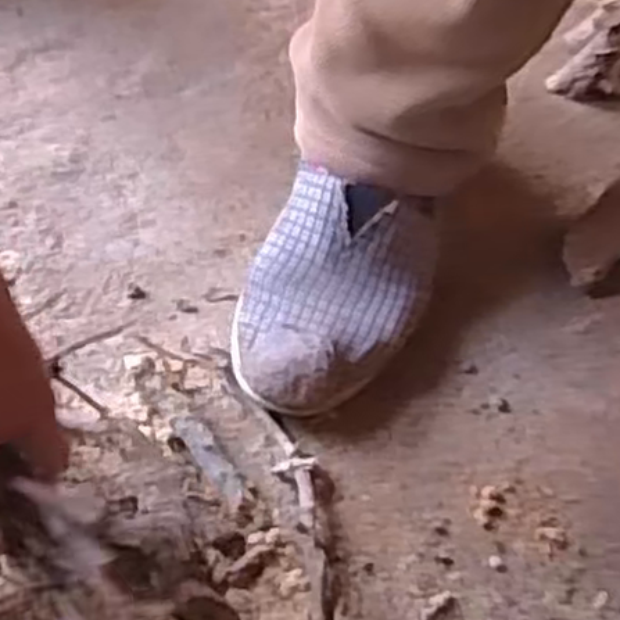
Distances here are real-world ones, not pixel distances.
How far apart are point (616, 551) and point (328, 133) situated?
24.4cm

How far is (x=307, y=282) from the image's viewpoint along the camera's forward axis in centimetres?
53.4

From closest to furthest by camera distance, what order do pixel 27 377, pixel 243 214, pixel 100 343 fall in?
pixel 27 377
pixel 100 343
pixel 243 214

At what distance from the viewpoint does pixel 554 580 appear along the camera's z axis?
489 millimetres

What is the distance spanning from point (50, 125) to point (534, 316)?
12.26 inches

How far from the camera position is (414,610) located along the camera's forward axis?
475 mm

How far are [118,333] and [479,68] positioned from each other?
22.9 centimetres

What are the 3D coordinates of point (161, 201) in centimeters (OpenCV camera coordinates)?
(-9.0, -6.5, 61.3)

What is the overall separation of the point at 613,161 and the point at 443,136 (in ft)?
0.49

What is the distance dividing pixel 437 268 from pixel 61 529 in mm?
275

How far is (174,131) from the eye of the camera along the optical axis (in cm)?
64.8

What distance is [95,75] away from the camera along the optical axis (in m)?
0.67

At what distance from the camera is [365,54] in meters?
0.50

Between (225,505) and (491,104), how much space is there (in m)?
0.25

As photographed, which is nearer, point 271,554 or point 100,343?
point 271,554

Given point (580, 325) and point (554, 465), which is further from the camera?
point (580, 325)

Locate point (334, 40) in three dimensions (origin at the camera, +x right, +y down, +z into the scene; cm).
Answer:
(1.1, -12.9, 50.1)

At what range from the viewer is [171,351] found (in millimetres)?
550

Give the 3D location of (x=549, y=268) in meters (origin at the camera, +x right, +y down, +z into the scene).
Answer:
(0.128, -0.023, 0.582)

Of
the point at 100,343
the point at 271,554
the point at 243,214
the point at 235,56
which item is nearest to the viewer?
the point at 271,554

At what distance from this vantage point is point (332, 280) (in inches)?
20.96

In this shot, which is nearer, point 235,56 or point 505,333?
point 505,333

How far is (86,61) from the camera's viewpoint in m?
0.68
